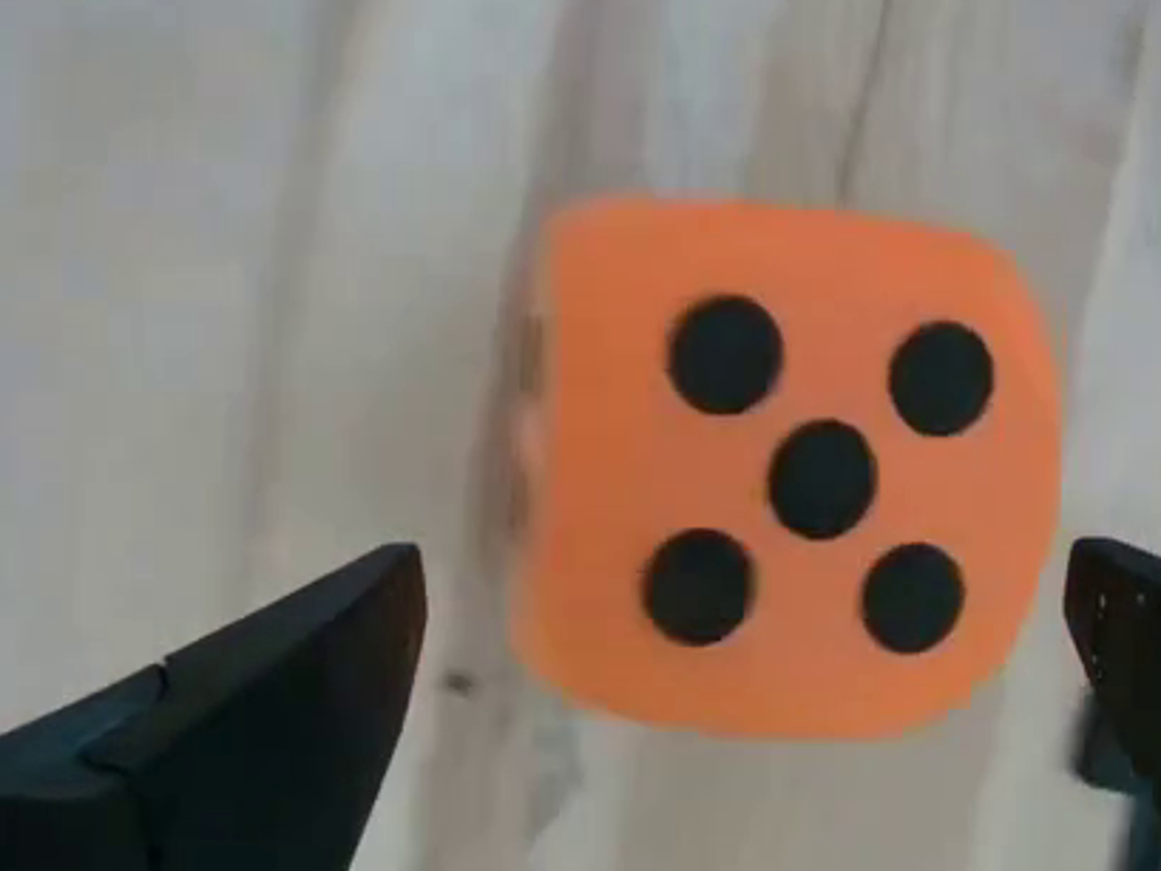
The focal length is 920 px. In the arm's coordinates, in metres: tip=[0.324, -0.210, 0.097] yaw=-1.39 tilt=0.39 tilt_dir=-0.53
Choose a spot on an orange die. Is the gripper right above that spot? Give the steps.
Orange die: at (787, 509)
Where the gripper would land: (705, 547)
Gap right in the image: about 0.011 m
Gap up in the image: about 0.005 m
Image right, in the arm's axes = (cos(yaw), sin(yaw)) = (cos(-1.39), sin(-1.39)) = (0.180, -0.984)
Image up, in the arm's axes = (-sin(yaw), cos(yaw)) = (0.984, 0.180)
Move = gap right * image right + gap up * image up = 0.011 * (0.180, -0.984) + 0.005 * (0.984, 0.180) = (0.007, -0.010) m
Target = tip + move = (0.324, -0.210) + (0.007, -0.010) = (0.331, -0.220) m
Length of the move = sqrt(0.007^2 + (-0.010)^2) = 0.012 m
Lined up (within 0.02 m)? 0.012 < 0.02, so yes
